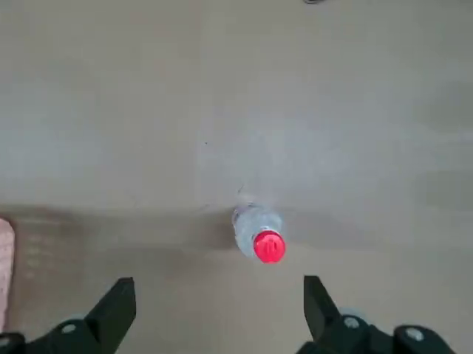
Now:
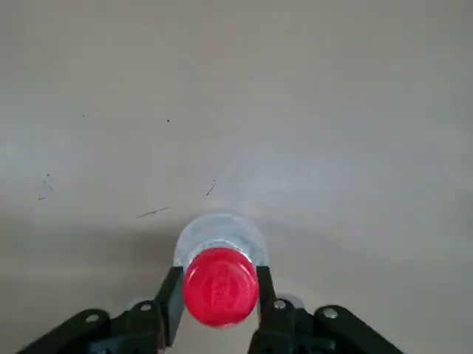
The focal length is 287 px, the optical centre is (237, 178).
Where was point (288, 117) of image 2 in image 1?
[291, 131]
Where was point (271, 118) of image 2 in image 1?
[279, 133]
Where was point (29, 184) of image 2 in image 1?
[117, 194]
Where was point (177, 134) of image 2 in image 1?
[213, 151]
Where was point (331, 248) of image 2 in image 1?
[327, 221]
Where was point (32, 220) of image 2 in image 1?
[123, 218]
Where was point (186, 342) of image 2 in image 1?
[234, 289]
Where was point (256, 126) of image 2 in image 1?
[269, 140]
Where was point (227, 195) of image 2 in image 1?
[252, 190]
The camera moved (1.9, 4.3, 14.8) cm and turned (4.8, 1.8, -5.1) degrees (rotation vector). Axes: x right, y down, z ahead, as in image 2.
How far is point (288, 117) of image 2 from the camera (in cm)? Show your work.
Same point in image 1: (291, 131)
Lens distortion: small
Without the rotation = (291, 131) rotated by (-4.8, -1.8, 5.1) degrees = (284, 160)
Disparity in y = 160 - 117 = 43 px
Pixels from centre = 160 - 178 = -18 px
Depth = (focal length * move down - pixels from centre * move ahead) / disparity = (287 * 4.3 - (-18) * 14.8) / 43 = (1234.1 - (-266.4)) / 43 = 1500.5 / 43 = 34.9 cm
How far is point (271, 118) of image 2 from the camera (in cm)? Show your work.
Same point in image 1: (279, 133)
Lens distortion: small
Without the rotation = (279, 133) rotated by (-4.8, -1.8, 5.1) degrees = (272, 161)
Disparity in y = 161 - 118 = 43 px
Pixels from centre = 161 - 178 = -17 px
Depth = (focal length * move down - pixels from centre * move ahead) / disparity = (287 * 4.3 - (-17) * 14.8) / 43 = (1234.1 - (-251.6)) / 43 = 1485.7 / 43 = 34.6 cm
